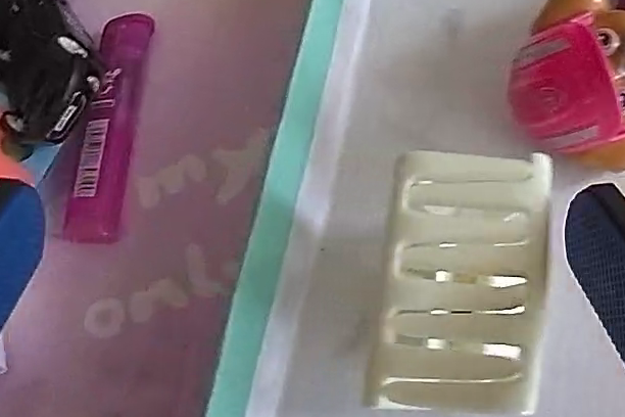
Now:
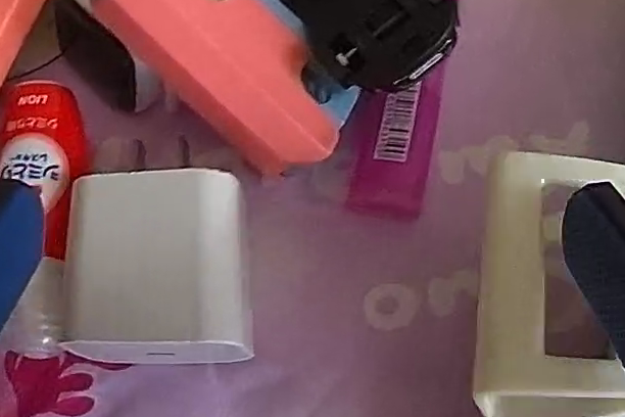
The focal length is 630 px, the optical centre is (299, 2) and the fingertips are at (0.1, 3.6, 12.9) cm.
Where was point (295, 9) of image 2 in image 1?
[2, 86]
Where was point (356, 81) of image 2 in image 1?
[33, 138]
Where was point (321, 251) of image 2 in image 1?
[55, 278]
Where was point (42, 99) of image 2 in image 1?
out of view
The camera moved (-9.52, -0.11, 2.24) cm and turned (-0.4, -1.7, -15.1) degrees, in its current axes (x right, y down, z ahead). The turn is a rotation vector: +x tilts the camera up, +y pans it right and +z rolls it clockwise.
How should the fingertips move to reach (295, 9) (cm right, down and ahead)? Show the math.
Same point in image 1: (2, 86)
Lens distortion: too large to triangulate
Estimated depth ≈ 17.2 cm
Right of the camera = (x - centre x) × depth / focal length = (295 - 299) × 17.2 / 630 = -0.1 cm
Down from the camera = (y - centre y) × depth / focal length = (9 - 2) × 17.2 / 630 = 0.2 cm
From the fingertips = (right, down, depth) - fingertips = (-0.1, 0.2, 17.2) - (0.1, 3.6, 12.9) = (-0.2, -3.4, 4.3) cm
Between the fingers? no
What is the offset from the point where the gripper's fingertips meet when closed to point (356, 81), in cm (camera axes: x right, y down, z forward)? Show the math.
Same point in image 1: (33, 138)
Lens distortion: too large to triangulate
Estimated depth ≈ 14.9 cm
Right of the camera = (x - centre x) × depth / focal length = (356 - 299) × 14.9 / 630 = 1.3 cm
Down from the camera = (y - centre y) × depth / focal length = (81 - 2) × 14.9 / 630 = 1.9 cm
From the fingertips = (right, down, depth) - fingertips = (1.3, 1.9, 14.9) - (0.1, 3.6, 12.9) = (1.2, -1.7, 2.0) cm
Between the fingers? no
